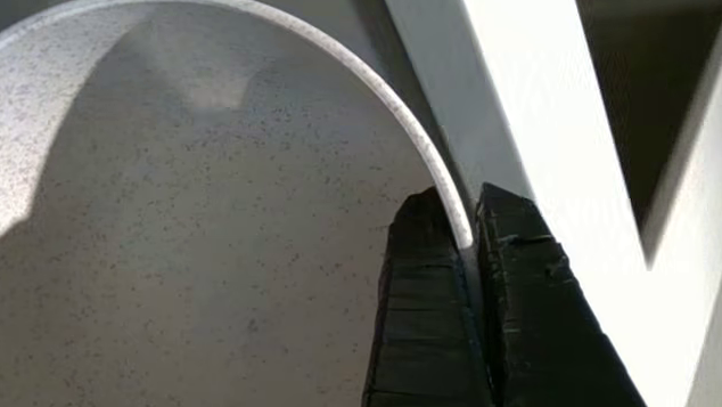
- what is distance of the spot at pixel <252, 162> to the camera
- approx. 17.2 cm
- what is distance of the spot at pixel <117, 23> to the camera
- approx. 15.2 cm
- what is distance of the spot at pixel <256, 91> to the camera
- approx. 16.3 cm
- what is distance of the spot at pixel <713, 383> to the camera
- approx. 56.6 cm
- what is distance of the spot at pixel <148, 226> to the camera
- approx. 18.1 cm
